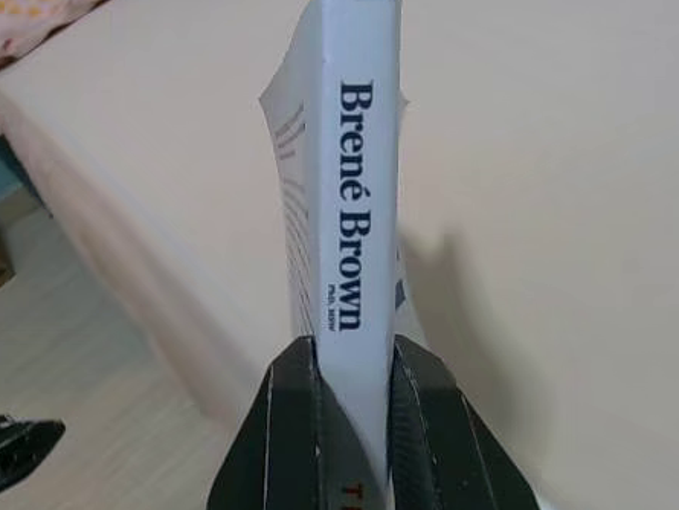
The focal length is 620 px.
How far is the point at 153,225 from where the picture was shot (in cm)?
43.1

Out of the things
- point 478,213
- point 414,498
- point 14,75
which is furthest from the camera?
point 14,75

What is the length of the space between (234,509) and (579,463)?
0.183m

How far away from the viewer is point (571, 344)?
256 millimetres

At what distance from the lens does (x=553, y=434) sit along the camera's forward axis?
228 mm

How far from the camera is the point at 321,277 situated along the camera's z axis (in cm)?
8.7

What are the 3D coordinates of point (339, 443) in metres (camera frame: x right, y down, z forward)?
(0.000, 0.028, 0.091)

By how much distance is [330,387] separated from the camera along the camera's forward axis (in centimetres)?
9.0

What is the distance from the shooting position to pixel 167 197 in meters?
0.455

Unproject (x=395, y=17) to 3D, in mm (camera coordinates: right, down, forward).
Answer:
(7, -32, 84)

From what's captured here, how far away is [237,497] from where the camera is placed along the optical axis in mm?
70

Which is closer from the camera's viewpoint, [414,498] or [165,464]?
[414,498]

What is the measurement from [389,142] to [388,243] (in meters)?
0.014

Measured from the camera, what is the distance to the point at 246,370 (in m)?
0.304

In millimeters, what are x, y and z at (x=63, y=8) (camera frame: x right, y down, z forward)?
(-361, -322, 786)

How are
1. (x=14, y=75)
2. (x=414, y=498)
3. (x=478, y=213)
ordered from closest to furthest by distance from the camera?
(x=414, y=498)
(x=478, y=213)
(x=14, y=75)

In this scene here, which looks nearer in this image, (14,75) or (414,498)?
(414,498)

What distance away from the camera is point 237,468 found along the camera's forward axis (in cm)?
7.3

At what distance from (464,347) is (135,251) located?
0.860 ft

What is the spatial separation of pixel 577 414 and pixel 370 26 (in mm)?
193

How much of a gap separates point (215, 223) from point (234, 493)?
0.348 metres

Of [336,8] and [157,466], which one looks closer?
[336,8]

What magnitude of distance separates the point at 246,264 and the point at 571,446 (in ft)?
0.674
